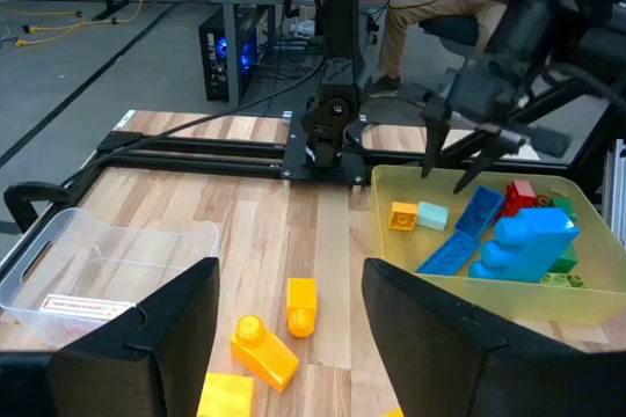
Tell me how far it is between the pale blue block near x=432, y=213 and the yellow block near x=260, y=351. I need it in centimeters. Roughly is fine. 31 cm
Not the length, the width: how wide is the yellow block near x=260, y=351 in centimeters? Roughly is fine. 4 cm
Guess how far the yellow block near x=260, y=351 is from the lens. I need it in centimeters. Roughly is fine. 35 cm
